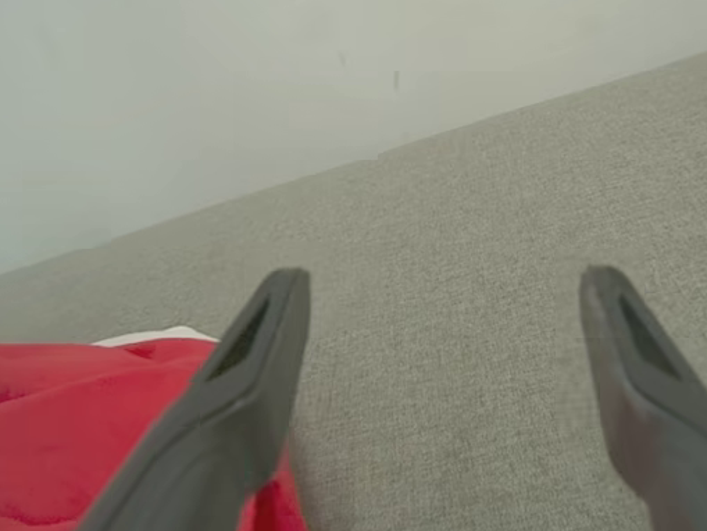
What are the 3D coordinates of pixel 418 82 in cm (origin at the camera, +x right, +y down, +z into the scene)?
(5.6, -15.9, 58.0)

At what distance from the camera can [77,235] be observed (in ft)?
2.30

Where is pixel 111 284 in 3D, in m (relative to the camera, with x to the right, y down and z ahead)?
(-0.138, 0.010, 0.421)

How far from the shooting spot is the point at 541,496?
0.20 meters

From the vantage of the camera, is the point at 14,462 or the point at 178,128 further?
the point at 178,128

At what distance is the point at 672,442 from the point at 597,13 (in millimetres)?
537

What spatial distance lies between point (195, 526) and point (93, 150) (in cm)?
63.0

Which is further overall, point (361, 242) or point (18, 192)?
point (18, 192)

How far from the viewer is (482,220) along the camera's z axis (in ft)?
1.04

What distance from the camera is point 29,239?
0.71m

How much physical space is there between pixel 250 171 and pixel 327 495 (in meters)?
0.46

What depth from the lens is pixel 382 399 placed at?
0.25m

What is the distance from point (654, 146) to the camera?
1.029 feet

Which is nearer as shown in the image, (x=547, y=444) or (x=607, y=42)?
(x=547, y=444)

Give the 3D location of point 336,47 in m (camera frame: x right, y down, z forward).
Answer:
(-0.014, -0.184, 0.571)

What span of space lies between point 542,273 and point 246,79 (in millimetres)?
402

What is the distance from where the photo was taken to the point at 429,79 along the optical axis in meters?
0.58

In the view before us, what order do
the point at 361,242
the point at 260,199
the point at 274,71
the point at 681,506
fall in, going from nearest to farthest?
the point at 681,506 < the point at 361,242 < the point at 260,199 < the point at 274,71

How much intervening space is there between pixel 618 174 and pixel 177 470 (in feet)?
0.91

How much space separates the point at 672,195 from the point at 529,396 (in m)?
0.12

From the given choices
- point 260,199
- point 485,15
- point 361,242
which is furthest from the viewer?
point 485,15

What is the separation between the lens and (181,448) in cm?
7.7

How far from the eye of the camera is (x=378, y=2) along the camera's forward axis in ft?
1.79
